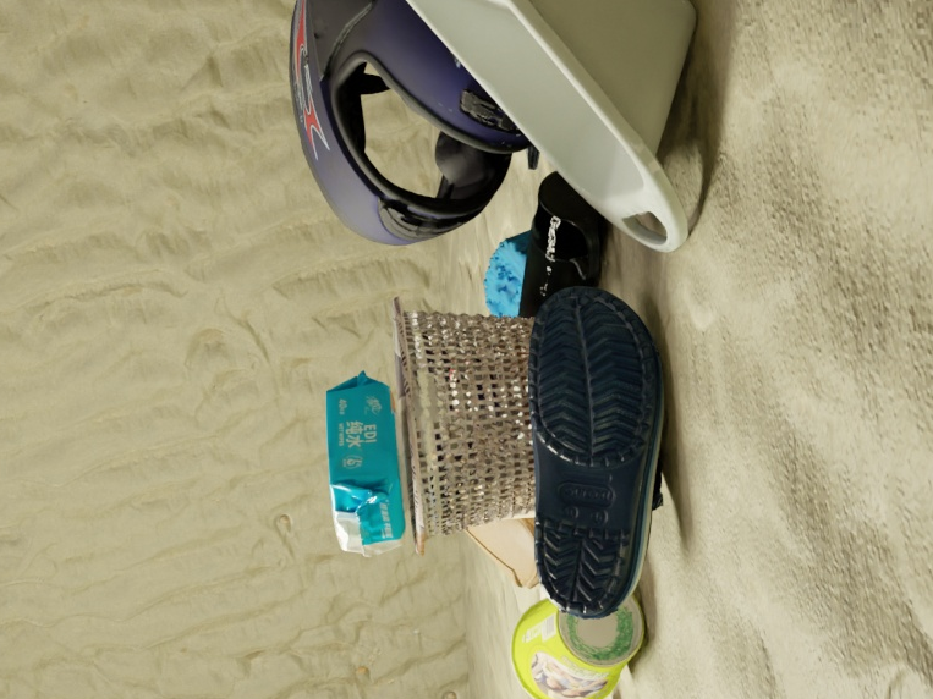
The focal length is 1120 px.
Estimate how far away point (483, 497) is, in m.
1.32
